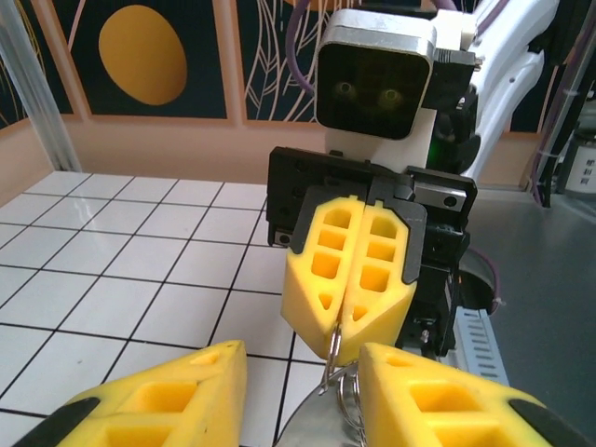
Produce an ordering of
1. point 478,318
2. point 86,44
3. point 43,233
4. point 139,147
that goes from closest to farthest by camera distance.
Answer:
point 478,318 → point 43,233 → point 86,44 → point 139,147

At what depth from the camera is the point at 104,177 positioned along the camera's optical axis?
78.5 centimetres

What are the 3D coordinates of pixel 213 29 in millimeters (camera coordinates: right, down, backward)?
(-149, -354, -660)

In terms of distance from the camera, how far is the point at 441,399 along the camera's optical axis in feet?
0.24

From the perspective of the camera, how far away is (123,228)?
0.64 metres

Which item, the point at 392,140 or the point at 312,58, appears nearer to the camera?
the point at 392,140

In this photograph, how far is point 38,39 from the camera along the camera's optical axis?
719mm

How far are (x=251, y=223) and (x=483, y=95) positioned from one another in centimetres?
41.5

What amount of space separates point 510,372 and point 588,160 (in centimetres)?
45.3

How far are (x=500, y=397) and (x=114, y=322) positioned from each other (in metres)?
0.50

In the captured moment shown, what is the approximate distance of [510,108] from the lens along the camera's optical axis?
401 millimetres

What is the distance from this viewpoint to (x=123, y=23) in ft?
2.22

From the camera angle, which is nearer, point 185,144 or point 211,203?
point 211,203

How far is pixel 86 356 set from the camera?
16.90 inches

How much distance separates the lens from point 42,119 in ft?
2.60

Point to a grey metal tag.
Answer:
(312, 424)

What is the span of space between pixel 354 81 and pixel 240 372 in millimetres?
110

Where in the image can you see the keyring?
[334, 358]

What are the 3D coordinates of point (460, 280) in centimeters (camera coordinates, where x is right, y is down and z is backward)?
(23.4, 7.9, -52.3)
